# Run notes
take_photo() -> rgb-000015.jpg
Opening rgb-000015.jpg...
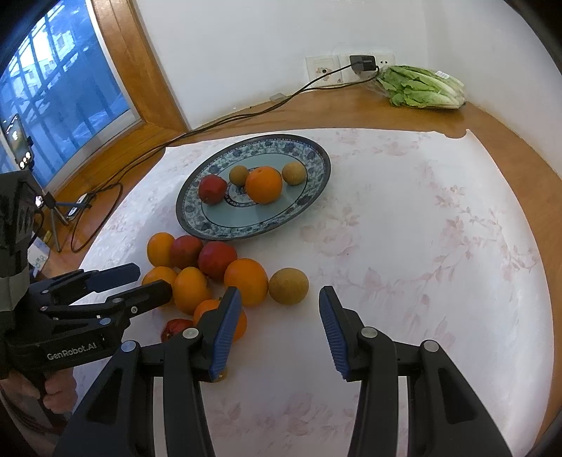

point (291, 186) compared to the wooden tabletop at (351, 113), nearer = point (291, 186)
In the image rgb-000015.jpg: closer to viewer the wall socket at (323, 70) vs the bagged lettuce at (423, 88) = bagged lettuce
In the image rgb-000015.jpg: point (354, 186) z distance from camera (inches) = 8.1
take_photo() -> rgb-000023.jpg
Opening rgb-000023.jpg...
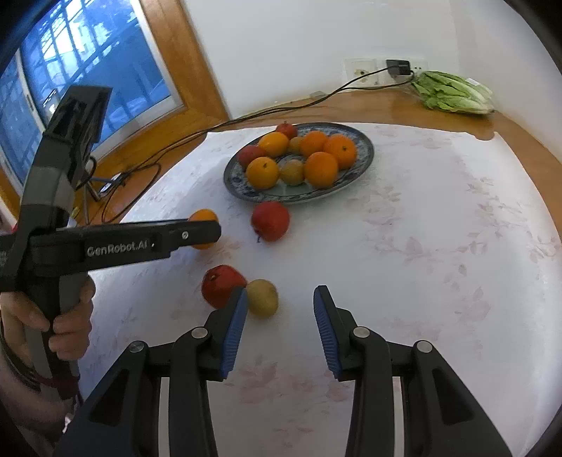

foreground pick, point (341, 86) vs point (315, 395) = point (315, 395)
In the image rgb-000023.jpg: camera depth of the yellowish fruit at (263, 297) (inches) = 4.9
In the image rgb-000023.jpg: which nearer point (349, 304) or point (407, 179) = point (349, 304)
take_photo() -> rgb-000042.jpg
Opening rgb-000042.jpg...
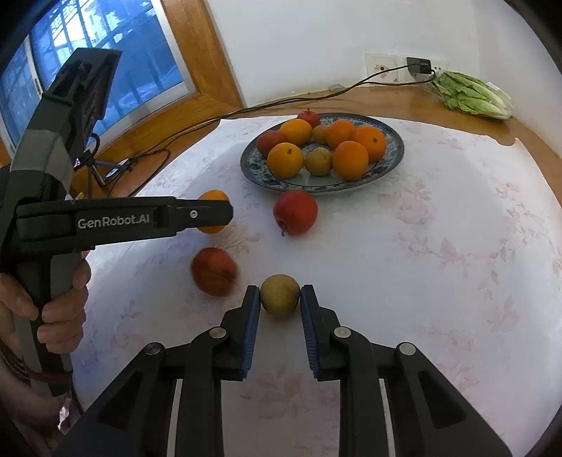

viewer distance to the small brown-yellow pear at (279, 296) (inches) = 4.3
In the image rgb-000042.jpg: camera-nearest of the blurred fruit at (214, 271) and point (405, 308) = point (405, 308)
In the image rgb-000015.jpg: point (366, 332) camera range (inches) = 2.8
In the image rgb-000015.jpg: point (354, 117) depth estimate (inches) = 12.6
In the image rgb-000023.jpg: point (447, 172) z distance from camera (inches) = 7.0
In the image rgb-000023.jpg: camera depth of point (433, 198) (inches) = 6.4
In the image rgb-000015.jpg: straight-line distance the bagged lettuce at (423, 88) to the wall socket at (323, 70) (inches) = 10.0
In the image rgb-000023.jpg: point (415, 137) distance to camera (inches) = 9.3
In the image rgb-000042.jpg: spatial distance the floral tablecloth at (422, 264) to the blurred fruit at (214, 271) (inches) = 5.3
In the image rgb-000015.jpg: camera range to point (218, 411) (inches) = 4.3
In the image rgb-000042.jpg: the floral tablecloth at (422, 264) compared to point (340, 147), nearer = floral tablecloth at (422, 264)
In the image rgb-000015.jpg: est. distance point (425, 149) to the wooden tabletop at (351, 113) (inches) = 6.8
